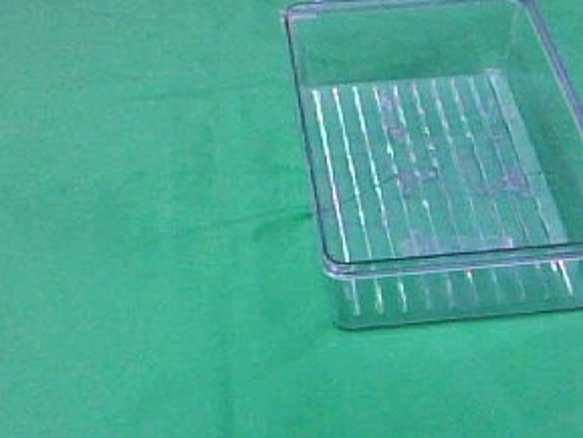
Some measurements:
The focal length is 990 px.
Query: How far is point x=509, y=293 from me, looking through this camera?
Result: 44.0 centimeters
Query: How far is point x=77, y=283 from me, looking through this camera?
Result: 46.6 centimeters
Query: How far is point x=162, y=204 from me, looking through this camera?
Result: 50.0 centimeters
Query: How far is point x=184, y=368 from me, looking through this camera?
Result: 43.2 centimeters
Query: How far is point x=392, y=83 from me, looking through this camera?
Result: 56.2 centimeters
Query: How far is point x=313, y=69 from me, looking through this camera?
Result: 55.9 centimeters
